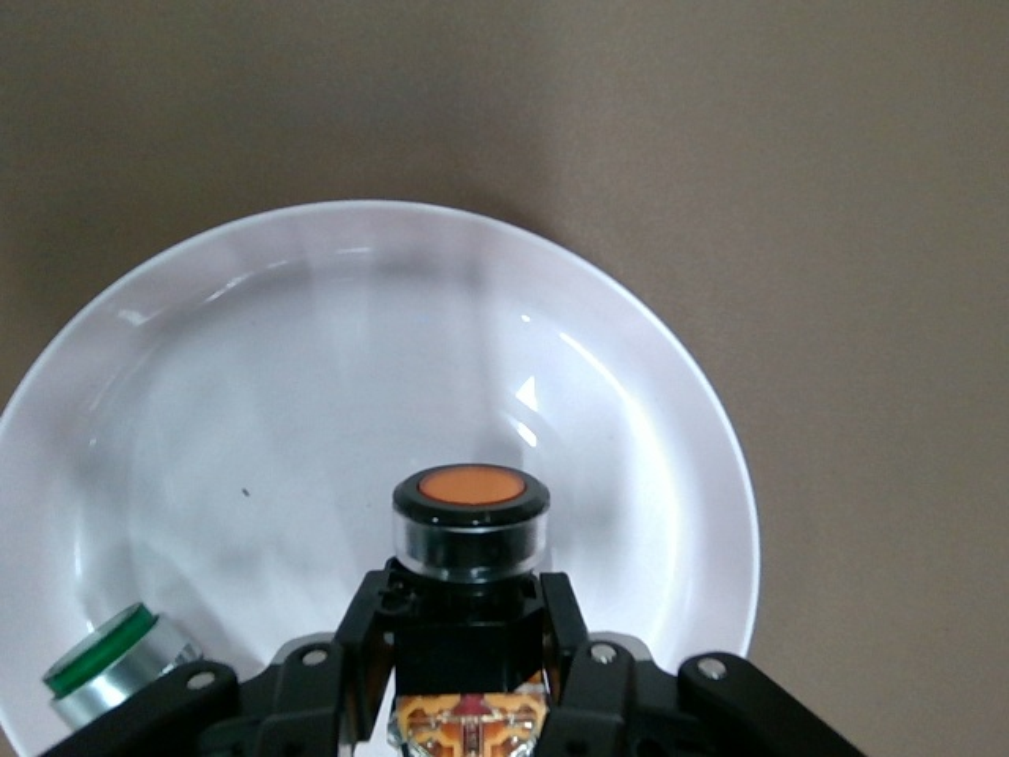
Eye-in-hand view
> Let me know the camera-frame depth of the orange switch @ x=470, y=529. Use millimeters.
122 mm.
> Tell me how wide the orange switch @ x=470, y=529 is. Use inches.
Around 1.3 in across.
